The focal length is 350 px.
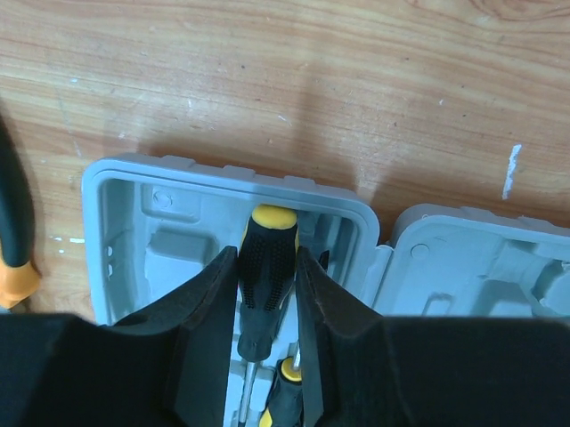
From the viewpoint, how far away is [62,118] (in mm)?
159

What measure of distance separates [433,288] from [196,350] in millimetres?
143

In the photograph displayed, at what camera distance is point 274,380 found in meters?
0.193

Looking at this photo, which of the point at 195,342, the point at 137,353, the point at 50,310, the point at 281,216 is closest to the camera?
the point at 137,353

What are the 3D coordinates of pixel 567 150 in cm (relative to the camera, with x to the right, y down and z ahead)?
(12.7, -2.7, 15.3)

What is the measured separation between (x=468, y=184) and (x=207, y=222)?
12.5 cm

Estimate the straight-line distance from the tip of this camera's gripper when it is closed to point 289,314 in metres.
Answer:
0.042

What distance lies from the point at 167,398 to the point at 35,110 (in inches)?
6.22

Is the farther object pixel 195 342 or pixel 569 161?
pixel 569 161

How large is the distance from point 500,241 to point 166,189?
0.161 m

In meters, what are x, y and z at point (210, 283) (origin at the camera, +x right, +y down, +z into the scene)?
(-0.021, 0.021, 0.101)

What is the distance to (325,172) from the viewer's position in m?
0.163

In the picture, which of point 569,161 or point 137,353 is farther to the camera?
point 569,161

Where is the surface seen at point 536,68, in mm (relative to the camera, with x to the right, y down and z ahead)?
(104, -59, 140)

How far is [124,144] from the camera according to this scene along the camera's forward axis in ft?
0.534

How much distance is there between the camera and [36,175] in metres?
0.172

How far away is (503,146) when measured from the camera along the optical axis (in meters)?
0.153

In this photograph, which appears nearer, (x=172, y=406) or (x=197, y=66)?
(x=172, y=406)

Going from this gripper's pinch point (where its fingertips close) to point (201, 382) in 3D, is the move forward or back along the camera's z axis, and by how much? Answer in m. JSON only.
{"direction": "back", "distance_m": 0.074}

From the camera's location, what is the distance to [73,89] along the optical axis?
15.4 cm

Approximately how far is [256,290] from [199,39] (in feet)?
0.349

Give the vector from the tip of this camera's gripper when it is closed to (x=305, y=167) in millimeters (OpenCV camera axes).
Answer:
(17, -40, 13)

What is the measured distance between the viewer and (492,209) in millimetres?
166

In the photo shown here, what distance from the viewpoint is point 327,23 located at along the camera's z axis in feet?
0.454

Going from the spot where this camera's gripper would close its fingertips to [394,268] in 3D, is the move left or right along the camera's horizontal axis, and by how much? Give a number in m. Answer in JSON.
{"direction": "right", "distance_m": 0.057}

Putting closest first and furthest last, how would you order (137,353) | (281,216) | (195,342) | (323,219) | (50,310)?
(137,353), (195,342), (281,216), (323,219), (50,310)

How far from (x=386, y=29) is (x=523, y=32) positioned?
5.3cm
